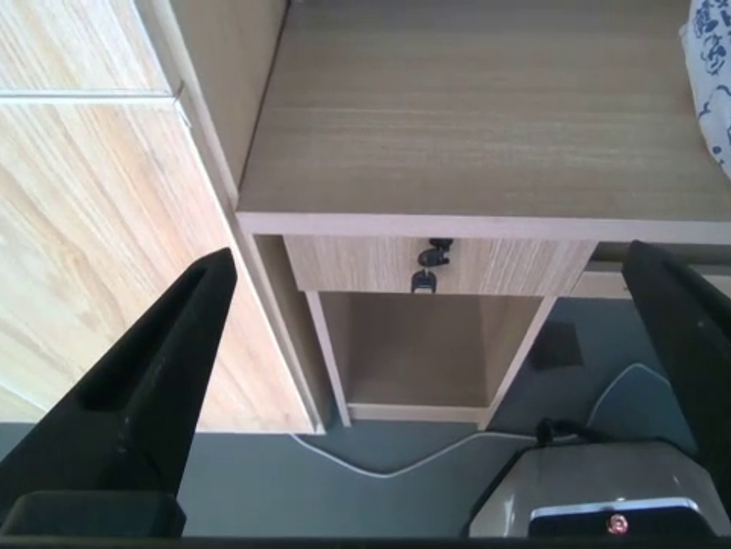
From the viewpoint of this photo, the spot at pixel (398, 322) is 101 centimeters away.
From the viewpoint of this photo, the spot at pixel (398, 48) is 54 centimeters away.
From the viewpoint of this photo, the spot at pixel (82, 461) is 7 centimeters away.
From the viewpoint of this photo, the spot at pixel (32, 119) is 34 centimeters away.
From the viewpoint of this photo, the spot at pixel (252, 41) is 46 centimeters away.
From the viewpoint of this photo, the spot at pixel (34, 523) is 6 centimeters away.
